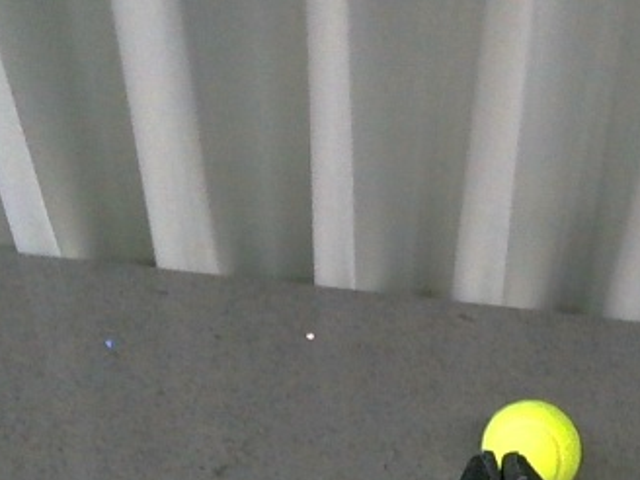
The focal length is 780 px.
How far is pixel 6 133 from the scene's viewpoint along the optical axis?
743mm

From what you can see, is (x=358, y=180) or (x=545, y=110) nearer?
(x=545, y=110)

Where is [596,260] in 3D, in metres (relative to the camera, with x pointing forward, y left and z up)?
(0.710, -0.259, -0.019)

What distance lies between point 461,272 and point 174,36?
322mm

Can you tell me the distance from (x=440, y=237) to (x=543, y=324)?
0.127 m

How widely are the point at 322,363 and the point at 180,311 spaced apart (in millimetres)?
154

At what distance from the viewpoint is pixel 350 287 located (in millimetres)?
757

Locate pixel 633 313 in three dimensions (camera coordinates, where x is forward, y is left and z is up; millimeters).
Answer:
(710, -298, -69)

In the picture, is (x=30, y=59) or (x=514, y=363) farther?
(x=30, y=59)

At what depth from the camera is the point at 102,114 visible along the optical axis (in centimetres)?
75.2

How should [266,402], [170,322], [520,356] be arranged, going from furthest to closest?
[170,322] > [520,356] > [266,402]

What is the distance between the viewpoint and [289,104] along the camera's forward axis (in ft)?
2.286

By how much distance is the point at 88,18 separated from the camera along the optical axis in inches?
27.65

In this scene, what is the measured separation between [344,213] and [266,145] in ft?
0.306

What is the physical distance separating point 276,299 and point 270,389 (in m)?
0.135

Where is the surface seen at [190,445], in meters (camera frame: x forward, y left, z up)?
(0.571, 0.094, -0.151)

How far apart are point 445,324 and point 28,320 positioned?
1.225 ft

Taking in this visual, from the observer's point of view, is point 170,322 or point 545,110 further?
point 170,322

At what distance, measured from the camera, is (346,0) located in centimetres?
61.8

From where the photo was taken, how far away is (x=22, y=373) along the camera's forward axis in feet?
2.136

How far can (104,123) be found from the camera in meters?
0.756

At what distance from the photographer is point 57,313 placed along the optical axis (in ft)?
2.396

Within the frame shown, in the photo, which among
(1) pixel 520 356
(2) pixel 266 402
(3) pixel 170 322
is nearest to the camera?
(2) pixel 266 402
